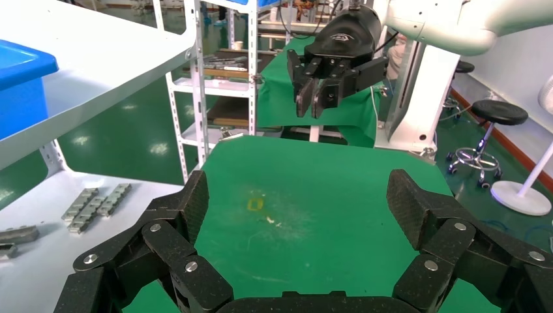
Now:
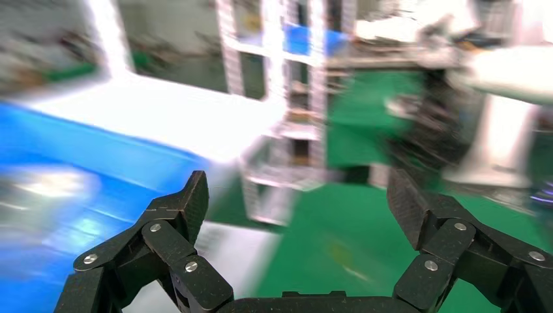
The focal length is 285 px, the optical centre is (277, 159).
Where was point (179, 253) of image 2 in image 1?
on the gripper
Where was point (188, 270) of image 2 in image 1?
on the gripper
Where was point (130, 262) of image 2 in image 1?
on the gripper
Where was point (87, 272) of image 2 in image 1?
on the gripper
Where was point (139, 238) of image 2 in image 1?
on the gripper
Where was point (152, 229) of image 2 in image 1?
on the gripper
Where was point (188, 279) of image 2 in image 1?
on the gripper
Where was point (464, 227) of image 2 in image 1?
on the gripper
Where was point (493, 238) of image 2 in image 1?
on the gripper
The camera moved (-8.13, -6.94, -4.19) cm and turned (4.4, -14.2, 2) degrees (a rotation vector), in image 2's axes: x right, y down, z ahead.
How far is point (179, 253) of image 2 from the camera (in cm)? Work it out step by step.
Same point in image 1: it moves with the camera, so can't triangulate
Depth by eye ≈ 9.1 cm
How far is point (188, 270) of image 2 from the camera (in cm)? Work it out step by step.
Same point in image 1: it moves with the camera, so can't triangulate
Depth by eye ≈ 8.3 cm
